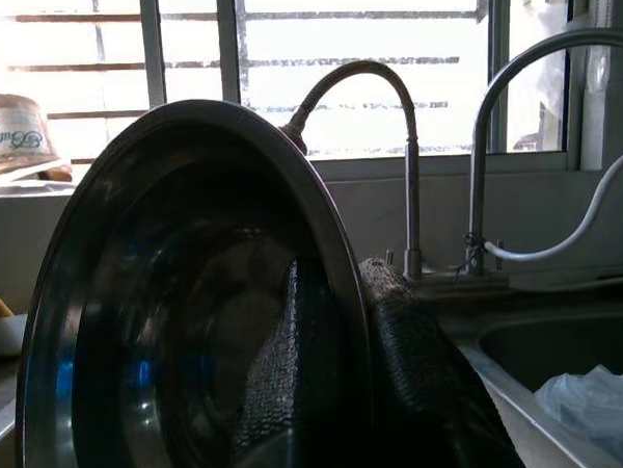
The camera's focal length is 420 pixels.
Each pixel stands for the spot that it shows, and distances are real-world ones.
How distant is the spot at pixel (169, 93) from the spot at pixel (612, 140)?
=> I get 70.6 centimeters.
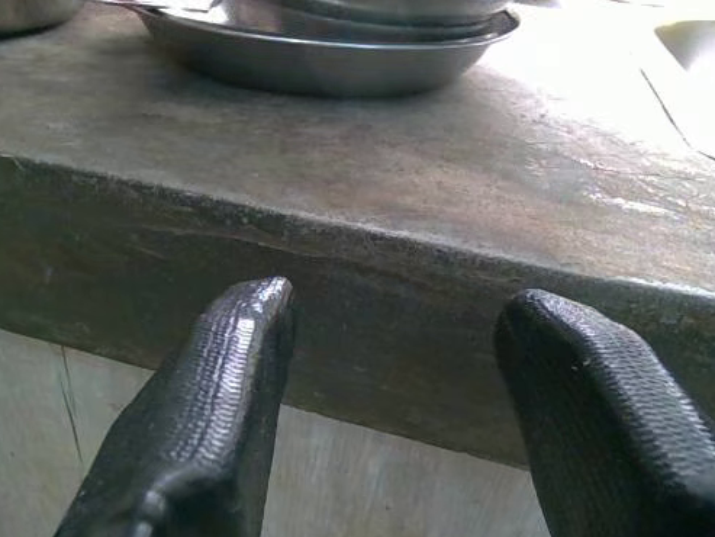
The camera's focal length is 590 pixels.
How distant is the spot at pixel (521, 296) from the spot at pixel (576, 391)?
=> I get 2.8 centimeters.
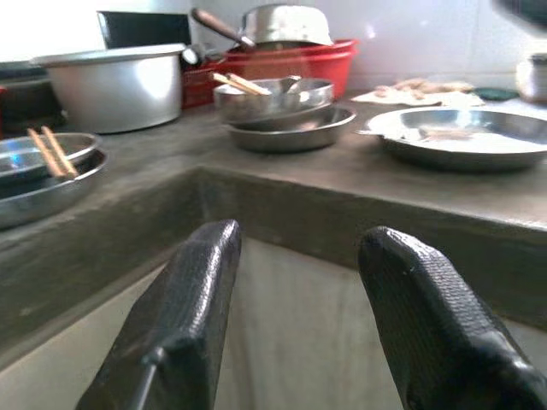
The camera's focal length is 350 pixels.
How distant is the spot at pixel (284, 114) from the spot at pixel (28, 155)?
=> I get 27.6 centimeters.
